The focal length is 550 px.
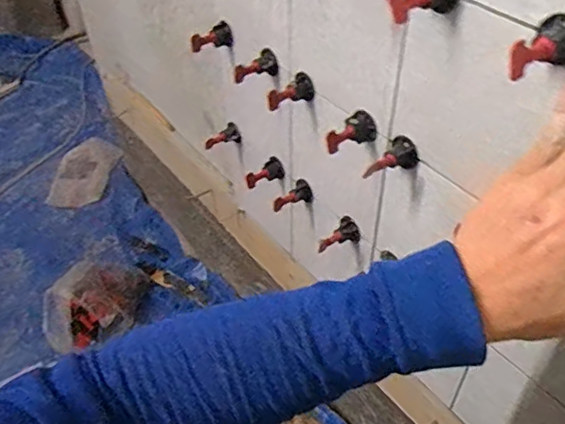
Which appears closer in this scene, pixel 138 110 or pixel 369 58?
pixel 369 58

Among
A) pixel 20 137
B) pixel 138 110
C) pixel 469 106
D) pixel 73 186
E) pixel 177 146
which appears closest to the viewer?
pixel 469 106

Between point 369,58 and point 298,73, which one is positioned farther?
point 298,73

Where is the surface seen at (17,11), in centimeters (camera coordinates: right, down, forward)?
(-98.0, -74.2, 203.9)

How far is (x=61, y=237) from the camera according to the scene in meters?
1.402

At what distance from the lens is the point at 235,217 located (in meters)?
0.922

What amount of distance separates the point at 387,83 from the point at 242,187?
448 millimetres

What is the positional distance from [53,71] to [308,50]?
155.5cm

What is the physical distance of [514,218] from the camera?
31.3 cm

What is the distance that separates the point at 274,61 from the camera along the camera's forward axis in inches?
24.19

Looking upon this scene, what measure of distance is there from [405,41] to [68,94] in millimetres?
1576

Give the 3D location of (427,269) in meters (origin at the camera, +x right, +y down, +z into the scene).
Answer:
(0.089, 0.035, 0.331)

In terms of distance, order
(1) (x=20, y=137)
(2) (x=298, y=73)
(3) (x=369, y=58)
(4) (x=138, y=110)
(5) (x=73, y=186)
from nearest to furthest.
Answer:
(3) (x=369, y=58)
(2) (x=298, y=73)
(4) (x=138, y=110)
(5) (x=73, y=186)
(1) (x=20, y=137)

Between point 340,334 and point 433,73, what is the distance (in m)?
0.229

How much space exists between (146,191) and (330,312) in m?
1.158

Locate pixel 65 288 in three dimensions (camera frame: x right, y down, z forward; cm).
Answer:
(-42.6, 15.0, 107.9)

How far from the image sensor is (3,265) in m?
1.355

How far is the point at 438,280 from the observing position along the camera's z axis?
32.4cm

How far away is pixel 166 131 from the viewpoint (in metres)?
1.026

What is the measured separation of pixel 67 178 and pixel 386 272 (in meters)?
1.282

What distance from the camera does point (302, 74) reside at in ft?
1.886

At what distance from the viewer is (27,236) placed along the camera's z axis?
1.392 meters
